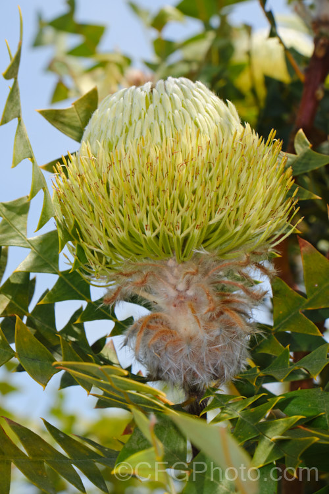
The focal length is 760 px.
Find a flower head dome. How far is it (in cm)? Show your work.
Position in the image: (171, 180)
Opposite edges: (56, 188), (289, 170)
Span in pixels = sqrt((289 - 56)^2 + (188 - 170)^2) = 234 px
True span: about 9.4 cm
Distance = focal length * true span / span in pixels = 760 * 9.4 / 234 = 30.5 cm
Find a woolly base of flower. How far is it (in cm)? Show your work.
Position in the image: (191, 318)
Opposite edges: (181, 263), (204, 389)
Span in pixels = sqrt((204 - 181)^2 + (389 - 263)^2) = 128 px
True span: about 5.4 cm
Distance = focal length * true span / span in pixels = 760 * 5.4 / 128 = 32.1 cm
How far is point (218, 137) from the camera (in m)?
0.305
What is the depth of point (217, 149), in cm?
29.9
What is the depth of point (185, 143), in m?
0.297
